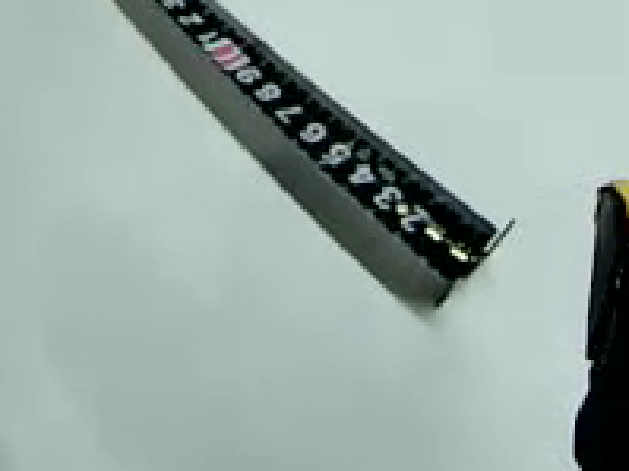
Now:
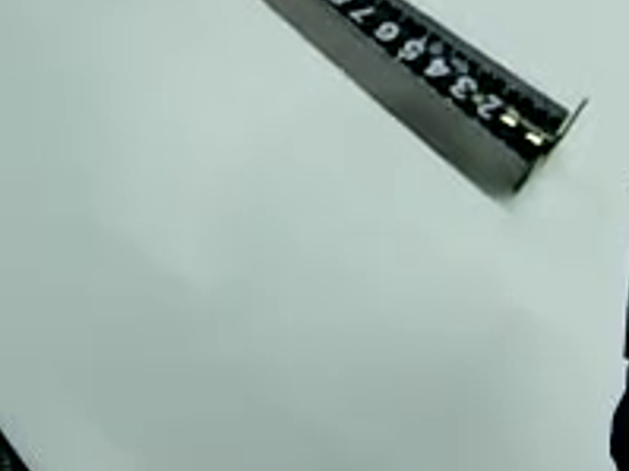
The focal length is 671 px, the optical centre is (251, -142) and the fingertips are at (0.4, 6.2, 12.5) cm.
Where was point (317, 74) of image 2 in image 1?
[239, 171]
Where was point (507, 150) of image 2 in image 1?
[428, 267]
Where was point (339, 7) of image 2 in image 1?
[265, 105]
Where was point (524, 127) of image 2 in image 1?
[449, 242]
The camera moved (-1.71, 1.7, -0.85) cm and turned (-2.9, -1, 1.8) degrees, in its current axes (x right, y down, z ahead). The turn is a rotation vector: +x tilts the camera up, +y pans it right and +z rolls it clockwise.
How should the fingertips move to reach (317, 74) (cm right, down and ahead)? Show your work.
In image 1: (239, 171)
Lens distortion: large, but it has little effect on this depth
Corrected for the turn = (239, 171) rotated by (2.9, 1, -1.8) degrees = (260, 131)
Disparity in x = 260 − 317 = -57 px
Pixels from centre = 260 − 251 = 9 px
Depth = (focal length × move right − pixels from centre × move ahead) / disparity = (671 × (-1.71) − 9 × (-0.85)) / (-57) = (-1147.41 − (-7.65)) / (-57) = -1139.76 / (-57) = 20.0 cm
Right of the camera ≈ 2.1 cm
Down from the camera ≈ 6.7 cm
Offset = (right, down, depth) − fingertips = (2.1, 6.7, 20.0) − (0.4, 6.2, 12.5) = (1.7, 0.5, 7.5) cm
Is that point where the fingertips would close? no
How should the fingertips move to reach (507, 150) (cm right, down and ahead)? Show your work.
In image 1: (428, 267)
Lens distortion: too large to triangulate
Depth ≈ 15.8 cm
Right of the camera ≈ 6.8 cm
Down from the camera ≈ 7.8 cm
Offset = (right, down, depth) − fingertips = (6.8, 7.8, 15.8) − (0.4, 6.2, 12.5) = (6.4, 1.6, 3.3) cm
Is that point where the fingertips would close? no
